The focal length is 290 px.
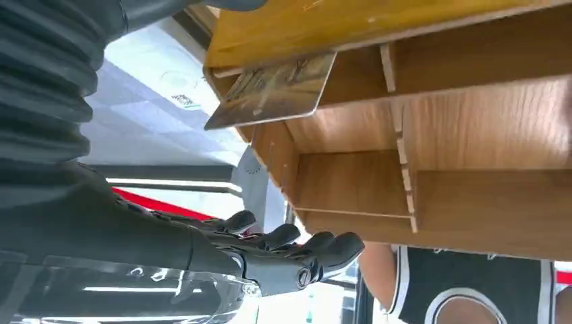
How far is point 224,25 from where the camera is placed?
16.6 cm

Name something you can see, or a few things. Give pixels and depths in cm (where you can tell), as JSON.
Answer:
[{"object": "wooden tray", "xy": [404, 28], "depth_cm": 11.8}, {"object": "card", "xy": [274, 91]}]

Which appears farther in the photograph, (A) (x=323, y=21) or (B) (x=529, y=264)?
(B) (x=529, y=264)

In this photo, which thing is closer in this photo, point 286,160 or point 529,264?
point 286,160

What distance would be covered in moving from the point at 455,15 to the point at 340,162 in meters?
0.155

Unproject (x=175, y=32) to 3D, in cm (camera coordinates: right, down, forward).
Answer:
(-8.3, -9.8, 21.6)

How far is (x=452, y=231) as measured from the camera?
0.709 feet

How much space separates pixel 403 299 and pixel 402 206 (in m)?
0.684

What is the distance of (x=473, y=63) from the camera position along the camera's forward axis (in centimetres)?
13.3

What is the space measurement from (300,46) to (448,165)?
16.7cm

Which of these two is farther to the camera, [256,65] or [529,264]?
[529,264]

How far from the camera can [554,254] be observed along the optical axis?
0.613 ft

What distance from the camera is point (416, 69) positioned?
5.68 inches

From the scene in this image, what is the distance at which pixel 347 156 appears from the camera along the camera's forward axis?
0.254 meters

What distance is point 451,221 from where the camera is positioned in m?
0.219

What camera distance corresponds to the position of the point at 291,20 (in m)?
0.143

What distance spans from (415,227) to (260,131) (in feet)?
0.454

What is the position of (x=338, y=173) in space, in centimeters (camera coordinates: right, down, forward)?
(4.4, 0.8, 24.9)
